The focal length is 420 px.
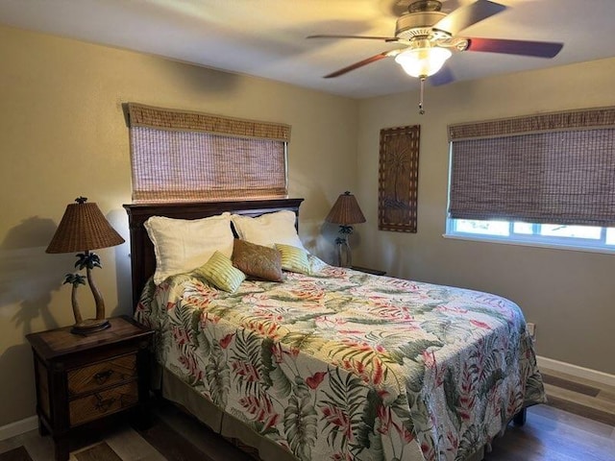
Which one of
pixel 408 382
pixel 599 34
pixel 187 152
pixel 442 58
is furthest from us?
pixel 187 152

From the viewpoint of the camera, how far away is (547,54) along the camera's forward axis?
1882 millimetres

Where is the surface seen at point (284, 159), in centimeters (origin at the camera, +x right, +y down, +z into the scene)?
(-21, -66, 387)

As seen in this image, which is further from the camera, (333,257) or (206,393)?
(333,257)

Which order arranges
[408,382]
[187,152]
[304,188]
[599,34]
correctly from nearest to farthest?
[408,382] < [599,34] < [187,152] < [304,188]

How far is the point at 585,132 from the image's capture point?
3047 mm

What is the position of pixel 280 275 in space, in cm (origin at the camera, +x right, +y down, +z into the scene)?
(-19, 31, 292)

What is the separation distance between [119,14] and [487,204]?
120 inches

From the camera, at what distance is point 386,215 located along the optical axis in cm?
432

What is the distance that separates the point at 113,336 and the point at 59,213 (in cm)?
85

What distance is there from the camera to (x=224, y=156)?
11.2ft

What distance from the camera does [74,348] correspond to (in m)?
2.22

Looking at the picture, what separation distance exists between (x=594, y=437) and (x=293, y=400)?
1.88m

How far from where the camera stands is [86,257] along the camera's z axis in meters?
2.43

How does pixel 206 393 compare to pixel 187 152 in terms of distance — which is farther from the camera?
pixel 187 152

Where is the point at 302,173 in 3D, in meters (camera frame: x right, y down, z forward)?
(-0.05, -0.55, 4.03)

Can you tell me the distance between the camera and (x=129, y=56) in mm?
2816

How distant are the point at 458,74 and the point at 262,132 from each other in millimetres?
1690

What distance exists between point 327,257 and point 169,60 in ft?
7.71

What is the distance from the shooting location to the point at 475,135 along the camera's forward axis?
141 inches

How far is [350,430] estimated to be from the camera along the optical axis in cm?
160

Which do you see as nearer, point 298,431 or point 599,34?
point 298,431

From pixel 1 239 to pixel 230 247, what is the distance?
135cm
